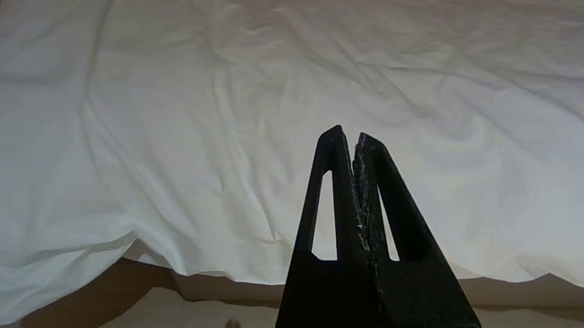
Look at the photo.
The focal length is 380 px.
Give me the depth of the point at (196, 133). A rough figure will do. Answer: 47 cm.
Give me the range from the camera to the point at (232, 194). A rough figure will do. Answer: 48 cm.
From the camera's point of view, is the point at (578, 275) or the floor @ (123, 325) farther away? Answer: The floor @ (123, 325).
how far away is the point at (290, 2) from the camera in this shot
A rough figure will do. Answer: 64 cm.
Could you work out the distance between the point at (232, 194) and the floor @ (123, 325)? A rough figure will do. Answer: 57 cm.
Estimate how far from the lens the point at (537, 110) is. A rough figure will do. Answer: 43 cm.
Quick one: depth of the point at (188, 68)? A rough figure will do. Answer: 50 cm.
